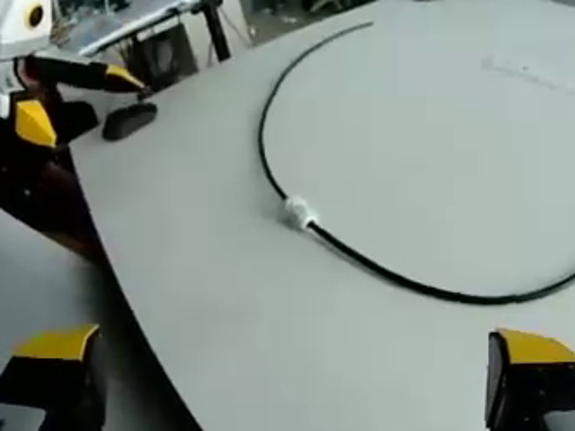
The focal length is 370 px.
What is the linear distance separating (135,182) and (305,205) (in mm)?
229

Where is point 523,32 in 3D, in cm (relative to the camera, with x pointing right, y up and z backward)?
(48.4, 34.8, -55.7)

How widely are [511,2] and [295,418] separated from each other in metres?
1.038

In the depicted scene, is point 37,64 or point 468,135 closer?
point 37,64

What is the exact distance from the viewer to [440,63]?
1.664 ft

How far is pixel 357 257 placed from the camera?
0.914ft

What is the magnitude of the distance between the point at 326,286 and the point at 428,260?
0.081 m

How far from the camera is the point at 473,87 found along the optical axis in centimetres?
43.6

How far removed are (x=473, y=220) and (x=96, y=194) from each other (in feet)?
1.406

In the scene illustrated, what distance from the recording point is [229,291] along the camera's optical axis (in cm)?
28.5

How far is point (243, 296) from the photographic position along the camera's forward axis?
280 millimetres

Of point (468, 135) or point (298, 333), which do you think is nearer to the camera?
point (298, 333)

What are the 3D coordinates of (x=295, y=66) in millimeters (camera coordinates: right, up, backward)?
(14, 255, -594)

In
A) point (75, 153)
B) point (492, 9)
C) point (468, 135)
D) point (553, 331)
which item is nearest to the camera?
point (553, 331)

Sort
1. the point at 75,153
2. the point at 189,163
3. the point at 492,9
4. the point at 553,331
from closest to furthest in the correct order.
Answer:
the point at 553,331, the point at 189,163, the point at 75,153, the point at 492,9

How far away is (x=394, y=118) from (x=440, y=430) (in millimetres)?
347

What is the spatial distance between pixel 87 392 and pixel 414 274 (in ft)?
0.771

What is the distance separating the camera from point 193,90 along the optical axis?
60.8cm

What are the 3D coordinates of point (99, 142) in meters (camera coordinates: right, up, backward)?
(-0.308, 0.110, -0.535)

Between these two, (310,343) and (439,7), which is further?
(439,7)

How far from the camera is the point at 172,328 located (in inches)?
10.52

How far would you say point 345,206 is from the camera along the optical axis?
329 millimetres

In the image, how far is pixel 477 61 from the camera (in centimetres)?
49.2
